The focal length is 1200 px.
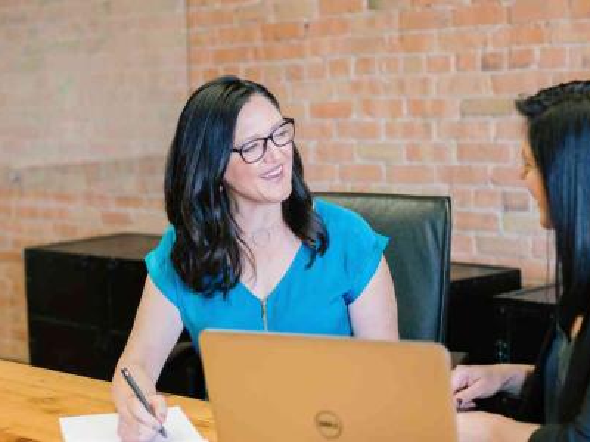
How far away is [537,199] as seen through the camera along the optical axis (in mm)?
1578

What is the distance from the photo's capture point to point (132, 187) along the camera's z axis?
4.72 m

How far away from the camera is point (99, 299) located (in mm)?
4157

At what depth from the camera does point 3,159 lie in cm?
524

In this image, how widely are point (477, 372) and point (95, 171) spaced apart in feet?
10.2

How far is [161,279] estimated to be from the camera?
2.39m

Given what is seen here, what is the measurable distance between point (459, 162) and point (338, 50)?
595 mm

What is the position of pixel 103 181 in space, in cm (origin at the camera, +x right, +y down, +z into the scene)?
(-77, -16, 481)

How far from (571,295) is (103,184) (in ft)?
11.3

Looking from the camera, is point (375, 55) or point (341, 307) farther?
point (375, 55)

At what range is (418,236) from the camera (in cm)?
252

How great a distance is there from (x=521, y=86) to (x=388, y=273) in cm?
129

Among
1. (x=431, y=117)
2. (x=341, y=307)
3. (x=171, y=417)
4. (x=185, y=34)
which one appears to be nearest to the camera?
(x=171, y=417)

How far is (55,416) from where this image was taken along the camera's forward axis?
6.87ft

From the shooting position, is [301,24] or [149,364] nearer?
[149,364]

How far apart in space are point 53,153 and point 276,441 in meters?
3.62

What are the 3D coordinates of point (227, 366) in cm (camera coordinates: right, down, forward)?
(-9, 19, 154)

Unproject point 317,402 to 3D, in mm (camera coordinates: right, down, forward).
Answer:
(28, 223, 1470)

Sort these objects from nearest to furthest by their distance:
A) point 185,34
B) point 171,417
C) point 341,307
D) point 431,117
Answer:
point 171,417, point 341,307, point 431,117, point 185,34

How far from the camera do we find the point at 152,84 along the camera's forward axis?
4547 millimetres

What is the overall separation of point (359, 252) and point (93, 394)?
0.58 metres

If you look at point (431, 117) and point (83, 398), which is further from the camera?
point (431, 117)

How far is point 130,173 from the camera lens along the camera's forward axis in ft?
15.5
